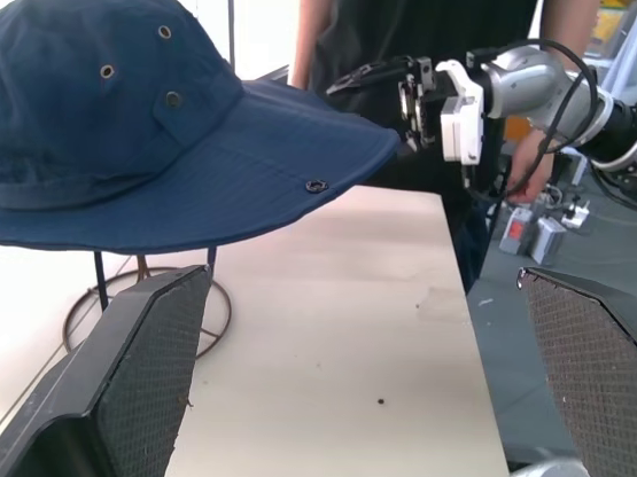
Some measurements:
- How far does the point at (186, 103) lie from the point of view of this shot? Roughly is fine.
- It's about 26 cm away.
- If you stretched a string from the point at (301, 47) straight to the point at (546, 73), how long would it be? Roughly is fine.
- Around 55 cm, point to point.
- Estimate depth: the point at (546, 73). Roughly is fine.
- Roughly 41 cm from the viewpoint.
- Could you check if the point at (530, 5) is closer to the camera than 40 cm?
- no
- Depth to the point at (23, 140), please. Roughly is fine.
- Looks like 22 cm.
- Which of the point at (300, 37) and the point at (147, 46) is at the greater distance from the camera?
- My answer is the point at (300, 37).
- Range to the point at (301, 47)? Roughly is fine.
- Close to 86 cm.
